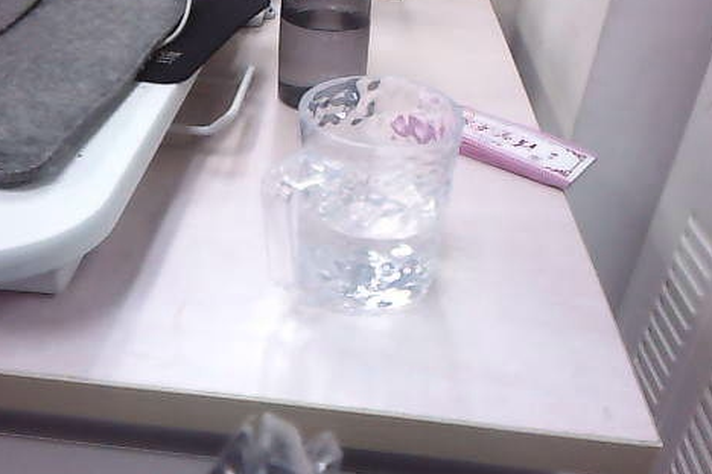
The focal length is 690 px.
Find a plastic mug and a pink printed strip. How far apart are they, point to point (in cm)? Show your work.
Plastic mug: at (364, 195), depth ≈ 32.3 cm
Pink printed strip: at (524, 145), depth ≈ 49.0 cm
Gap in the image plane ≈ 12.8 cm
Depth gap = 49.0 - 32.3 = 16.7 cm
Total distance = √(gap in the image plane² + depth gap²) = √(12.8² + 16.7²) = 21.0 cm
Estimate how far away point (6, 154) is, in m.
0.322
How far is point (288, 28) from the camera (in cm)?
52.2
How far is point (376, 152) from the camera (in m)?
0.309
